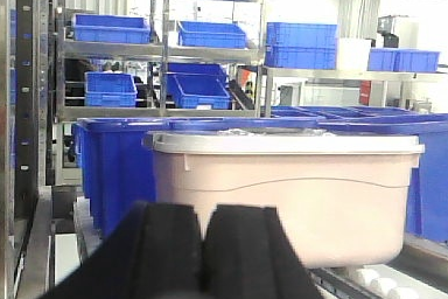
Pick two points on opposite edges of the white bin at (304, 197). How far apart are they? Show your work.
Physical size ≈ 29.5 cm
Edges: (155, 186), (408, 205)
Apparent size = √((408 - 155)² + (205 - 186)²) = 254 px
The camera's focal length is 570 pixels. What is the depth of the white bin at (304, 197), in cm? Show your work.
Distance from the camera = focal length × physical size / apparent size = 570 × 29.5 / 254 = 66.2 cm
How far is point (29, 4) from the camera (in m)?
0.90
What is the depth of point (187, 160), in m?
0.60
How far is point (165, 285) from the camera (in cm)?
8.6
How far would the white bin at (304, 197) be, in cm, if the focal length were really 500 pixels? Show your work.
Distance from the camera = focal length × physical size / apparent size = 500 × 29.5 / 254 = 58.1 cm
